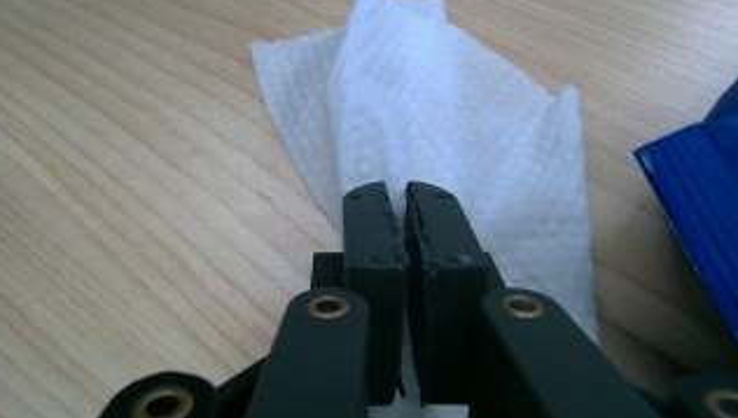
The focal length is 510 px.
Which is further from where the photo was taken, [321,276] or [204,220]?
[204,220]

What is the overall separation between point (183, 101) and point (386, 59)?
5.8 cm

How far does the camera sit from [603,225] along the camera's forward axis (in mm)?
119

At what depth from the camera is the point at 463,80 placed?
130mm

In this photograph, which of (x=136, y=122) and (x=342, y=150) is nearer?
(x=342, y=150)

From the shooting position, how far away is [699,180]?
0.265 ft

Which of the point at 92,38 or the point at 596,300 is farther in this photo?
the point at 92,38

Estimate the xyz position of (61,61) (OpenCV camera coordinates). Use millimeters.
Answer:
(-92, -44, 148)

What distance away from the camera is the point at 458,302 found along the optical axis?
76 millimetres

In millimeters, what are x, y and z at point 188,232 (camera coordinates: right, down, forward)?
(-43, 6, 119)

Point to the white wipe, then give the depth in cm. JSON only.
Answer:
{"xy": [444, 136], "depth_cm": 11.6}

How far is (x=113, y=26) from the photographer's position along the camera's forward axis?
0.15 meters

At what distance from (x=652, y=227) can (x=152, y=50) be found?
0.473ft

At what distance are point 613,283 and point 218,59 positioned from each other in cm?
12.0

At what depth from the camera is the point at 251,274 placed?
114 millimetres

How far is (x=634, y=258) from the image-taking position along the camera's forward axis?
0.378 feet

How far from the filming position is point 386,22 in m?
0.14

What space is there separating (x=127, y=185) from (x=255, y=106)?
39 millimetres
